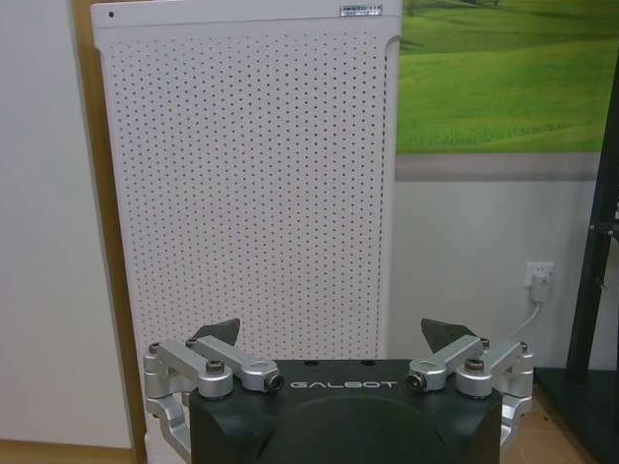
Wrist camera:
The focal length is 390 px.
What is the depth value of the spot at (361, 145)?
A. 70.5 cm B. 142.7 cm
A
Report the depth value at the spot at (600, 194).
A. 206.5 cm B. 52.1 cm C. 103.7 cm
C
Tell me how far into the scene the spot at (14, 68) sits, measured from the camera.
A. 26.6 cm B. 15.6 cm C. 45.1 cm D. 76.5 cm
D
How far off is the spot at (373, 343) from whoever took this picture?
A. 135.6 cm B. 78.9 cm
B
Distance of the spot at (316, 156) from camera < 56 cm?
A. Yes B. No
B
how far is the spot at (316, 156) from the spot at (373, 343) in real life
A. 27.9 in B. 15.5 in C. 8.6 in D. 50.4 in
B
